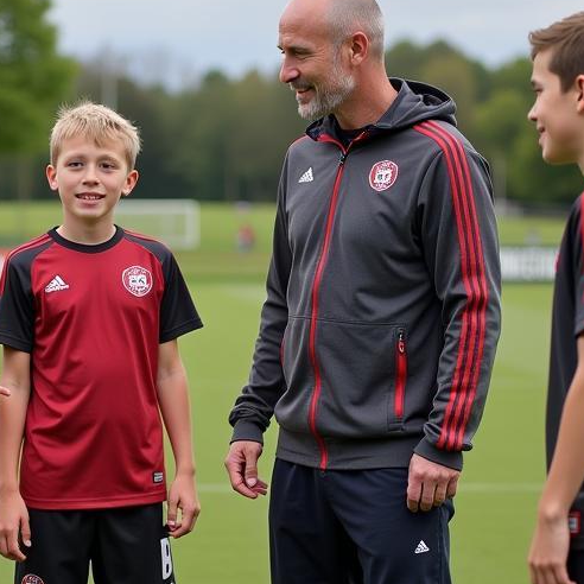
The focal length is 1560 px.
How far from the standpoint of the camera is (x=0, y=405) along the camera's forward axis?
456 cm

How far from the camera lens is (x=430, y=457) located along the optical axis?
165 inches

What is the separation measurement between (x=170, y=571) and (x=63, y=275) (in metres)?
0.96

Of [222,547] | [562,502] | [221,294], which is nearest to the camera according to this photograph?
[562,502]

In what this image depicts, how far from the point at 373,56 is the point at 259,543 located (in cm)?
527

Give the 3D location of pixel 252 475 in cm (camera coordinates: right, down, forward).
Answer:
(-12, 57, 481)

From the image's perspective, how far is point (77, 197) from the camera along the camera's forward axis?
183 inches

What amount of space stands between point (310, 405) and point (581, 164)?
1.26 m

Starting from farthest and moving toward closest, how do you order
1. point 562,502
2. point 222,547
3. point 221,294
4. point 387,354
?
point 221,294, point 222,547, point 387,354, point 562,502

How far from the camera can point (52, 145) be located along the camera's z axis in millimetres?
4728

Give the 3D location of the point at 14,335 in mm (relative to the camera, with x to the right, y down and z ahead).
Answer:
(-825, 127, 4620)

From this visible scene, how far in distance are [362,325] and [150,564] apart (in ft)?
3.21

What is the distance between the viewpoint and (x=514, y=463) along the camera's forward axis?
12126 mm

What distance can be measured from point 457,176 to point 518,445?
9.04 metres

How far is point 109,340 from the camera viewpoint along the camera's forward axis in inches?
183

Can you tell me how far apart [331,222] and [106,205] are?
2.35ft

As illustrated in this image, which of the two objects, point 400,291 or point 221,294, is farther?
point 221,294

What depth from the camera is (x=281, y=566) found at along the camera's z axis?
4549mm

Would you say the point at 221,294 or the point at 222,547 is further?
the point at 221,294

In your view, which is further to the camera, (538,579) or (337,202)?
(337,202)

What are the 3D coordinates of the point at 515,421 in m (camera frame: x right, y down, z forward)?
(2.07, 1.21, 14.59)

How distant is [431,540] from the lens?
14.1ft

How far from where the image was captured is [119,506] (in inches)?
180
